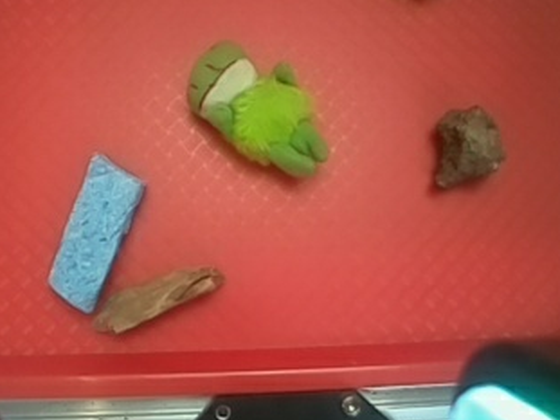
For this image, is point (x=144, y=242) less than 0.1 m away from the camera?
Answer:
Nope
So how far away from us is point (x=368, y=184) in this picture?
Answer:
Around 0.302 m
Tell me the distance from the viewpoint to point (x=198, y=36).
Answer:
Around 0.303 m
Camera-to-point (x=451, y=128) range?
Answer:
Around 0.286 m
Distance of point (x=81, y=26) from the lens?
Answer:
Around 0.298 m
Looking at this photo, what's the depth of point (x=341, y=119)?
Answer:
Around 0.304 m
Give me the depth of point (x=2, y=345).
Answer:
Around 0.278 m
